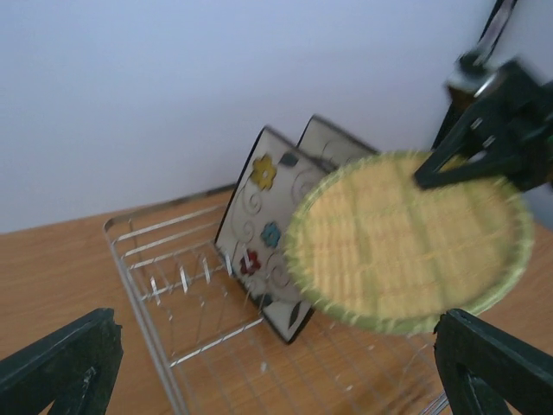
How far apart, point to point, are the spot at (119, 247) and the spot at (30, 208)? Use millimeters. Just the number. 164
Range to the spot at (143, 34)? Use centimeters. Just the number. 48.1
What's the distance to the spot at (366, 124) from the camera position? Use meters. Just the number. 0.800
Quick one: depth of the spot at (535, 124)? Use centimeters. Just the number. 22.5
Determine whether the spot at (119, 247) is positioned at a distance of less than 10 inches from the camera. No.
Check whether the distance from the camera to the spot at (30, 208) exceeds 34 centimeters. Yes.
